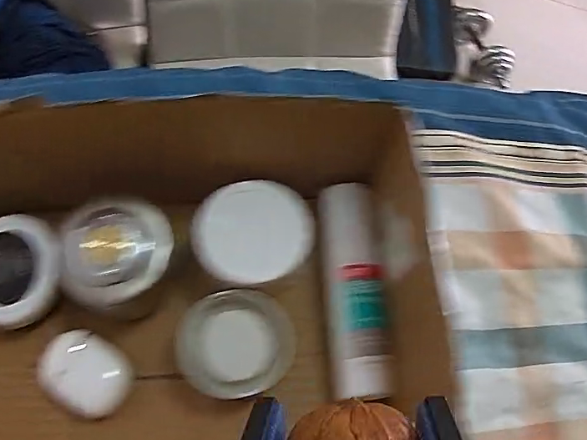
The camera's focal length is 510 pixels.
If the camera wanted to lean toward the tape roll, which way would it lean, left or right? Left.
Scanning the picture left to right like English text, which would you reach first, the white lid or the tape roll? The tape roll.
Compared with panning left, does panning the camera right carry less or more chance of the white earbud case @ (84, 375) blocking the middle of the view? Less.
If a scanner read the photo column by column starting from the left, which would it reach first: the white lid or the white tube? The white lid.
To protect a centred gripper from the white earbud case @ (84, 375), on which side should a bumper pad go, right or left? Left.
